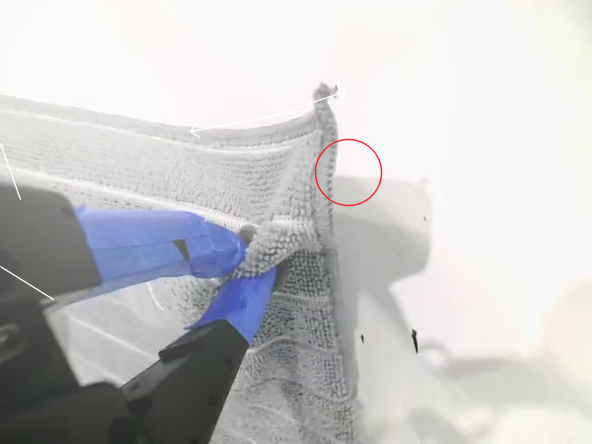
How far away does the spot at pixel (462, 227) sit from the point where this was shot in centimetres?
Approximately 15.0 cm
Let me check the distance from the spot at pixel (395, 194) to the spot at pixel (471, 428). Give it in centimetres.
Approximately 9.5 cm
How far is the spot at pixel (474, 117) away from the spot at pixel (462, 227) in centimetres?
Approximately 3.8 cm
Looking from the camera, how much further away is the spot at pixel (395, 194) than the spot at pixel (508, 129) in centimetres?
Approximately 2.3 cm
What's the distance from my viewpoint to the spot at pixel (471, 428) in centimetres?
Approximately 16.1 cm
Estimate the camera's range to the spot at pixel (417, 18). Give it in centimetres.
Approximately 14.3 cm
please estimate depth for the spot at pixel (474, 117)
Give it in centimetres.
Approximately 14.0 cm
